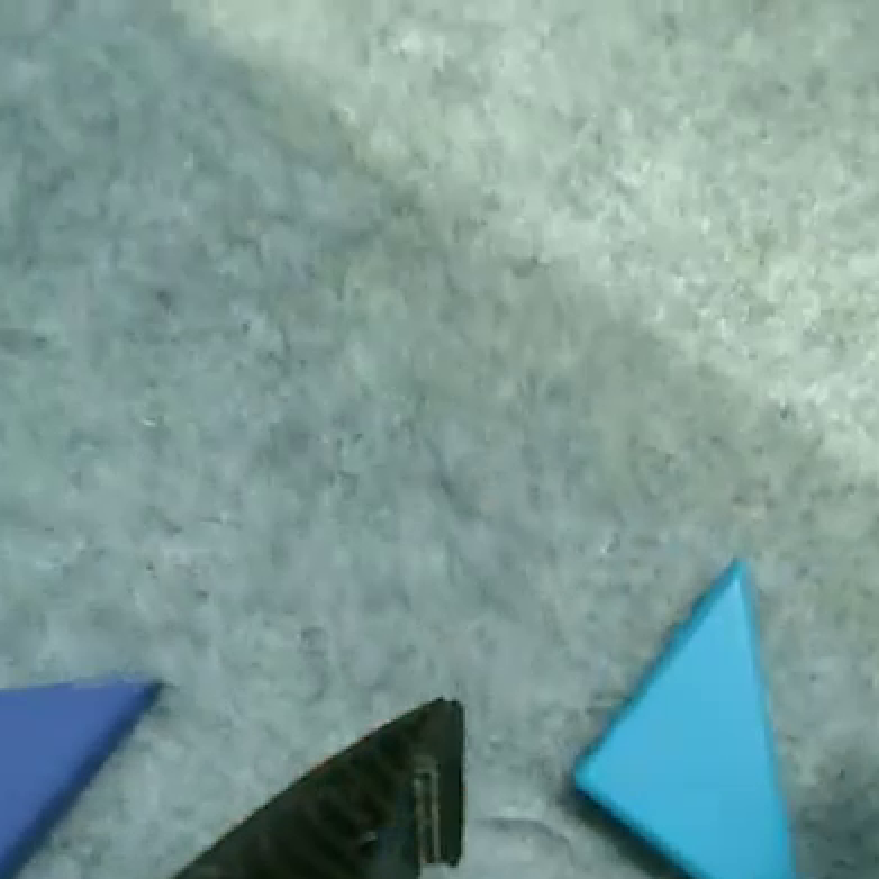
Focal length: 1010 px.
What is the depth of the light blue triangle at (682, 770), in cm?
12.3
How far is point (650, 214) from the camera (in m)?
0.144
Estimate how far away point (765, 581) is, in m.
0.135
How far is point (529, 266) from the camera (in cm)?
14.3
